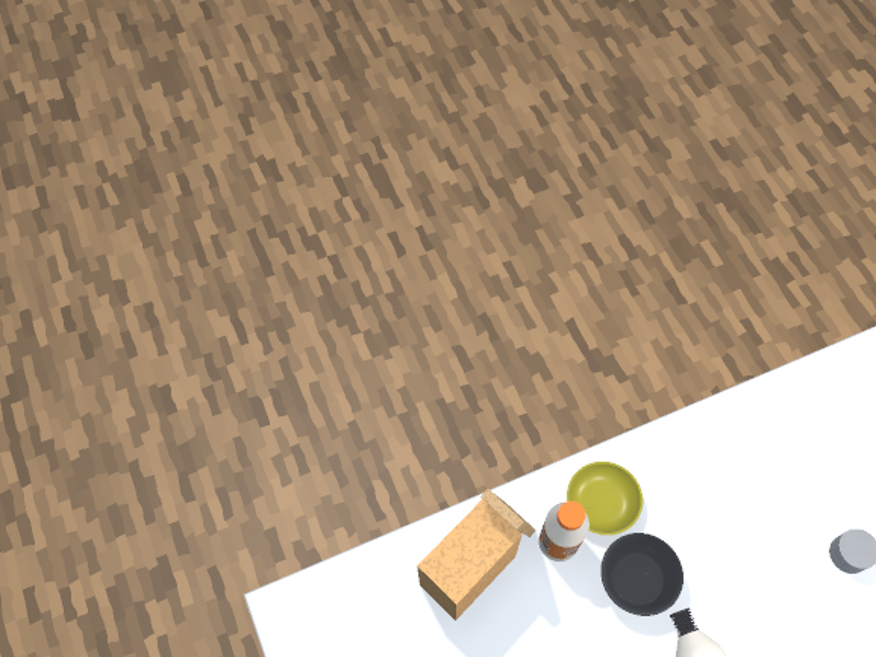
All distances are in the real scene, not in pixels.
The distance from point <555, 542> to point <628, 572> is 4.8 in.
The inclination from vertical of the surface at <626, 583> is 90°.
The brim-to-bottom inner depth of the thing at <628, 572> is 1.1 in.
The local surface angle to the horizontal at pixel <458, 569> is 0°.
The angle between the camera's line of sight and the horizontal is 63°.
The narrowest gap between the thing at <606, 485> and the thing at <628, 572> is 0.3 in.
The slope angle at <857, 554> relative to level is 0°.
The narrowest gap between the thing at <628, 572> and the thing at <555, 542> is 1.1 in.
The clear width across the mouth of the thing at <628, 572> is 3.7 in.
